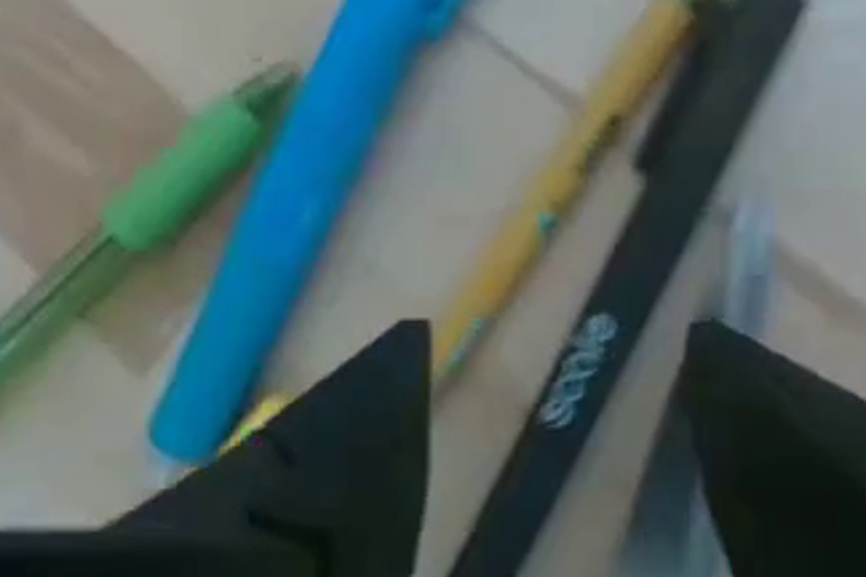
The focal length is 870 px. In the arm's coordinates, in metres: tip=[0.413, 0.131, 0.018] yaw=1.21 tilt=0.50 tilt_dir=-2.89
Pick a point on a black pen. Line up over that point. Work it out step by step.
Black pen: at (605, 313)
Spot straight below the gripper: (595, 332)
Gap right in the image ≈ 0.001 m
Gap up in the image ≈ 0.003 m
Image right, in the arm's axes = (cos(yaw), sin(yaw)) = (cos(1.21), sin(1.21)) = (0.353, 0.936)
Image up, in the arm's axes = (-sin(yaw), cos(yaw)) = (-0.936, 0.353)
Move = gap right * image right + gap up * image up = 0.001 * (0.353, 0.936) + 0.003 * (-0.936, 0.353) = (-0.002, 0.002) m
New position = tip + move = (0.413, 0.131) + (-0.002, 0.002) = (0.411, 0.133) m
Distance to move = sqrt((-0.002)^2 + 0.002^2) = 0.003 m
Already lined up (within 0.02 m)? 0.003 < 0.02, so yes
